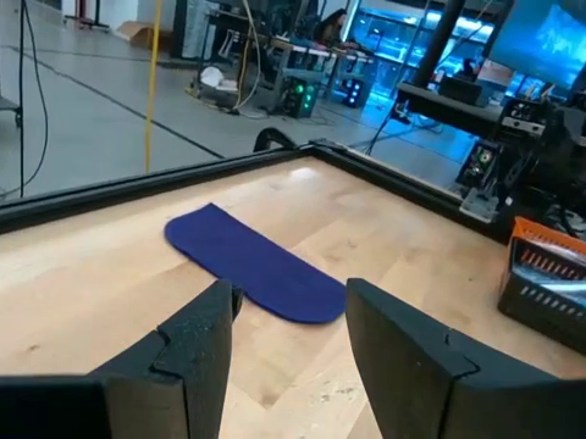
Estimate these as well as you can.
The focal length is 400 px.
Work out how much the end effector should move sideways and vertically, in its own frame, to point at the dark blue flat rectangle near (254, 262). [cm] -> Left 0.8 centimetres and down 11.1 centimetres.
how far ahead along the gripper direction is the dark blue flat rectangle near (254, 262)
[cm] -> 25.1 centimetres.
